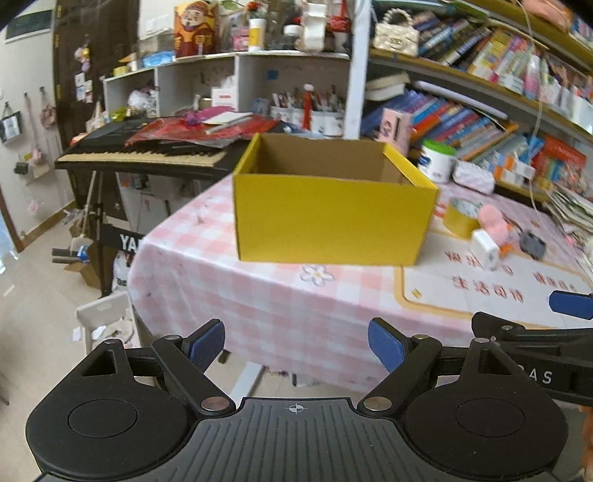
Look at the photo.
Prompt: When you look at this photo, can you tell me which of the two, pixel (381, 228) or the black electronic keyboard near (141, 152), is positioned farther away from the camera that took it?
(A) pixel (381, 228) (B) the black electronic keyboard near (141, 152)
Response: (B) the black electronic keyboard near (141, 152)

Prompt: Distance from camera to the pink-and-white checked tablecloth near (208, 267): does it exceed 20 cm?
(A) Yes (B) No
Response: (A) Yes

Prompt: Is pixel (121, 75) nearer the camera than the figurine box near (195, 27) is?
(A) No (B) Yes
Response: (A) No

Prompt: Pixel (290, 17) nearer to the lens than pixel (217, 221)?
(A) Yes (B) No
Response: (B) No

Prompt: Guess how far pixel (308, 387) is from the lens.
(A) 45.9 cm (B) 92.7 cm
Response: (B) 92.7 cm

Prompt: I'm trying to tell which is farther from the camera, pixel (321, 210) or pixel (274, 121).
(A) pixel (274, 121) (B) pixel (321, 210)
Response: (A) pixel (274, 121)

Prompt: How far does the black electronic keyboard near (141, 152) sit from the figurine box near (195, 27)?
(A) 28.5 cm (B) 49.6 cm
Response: (B) 49.6 cm

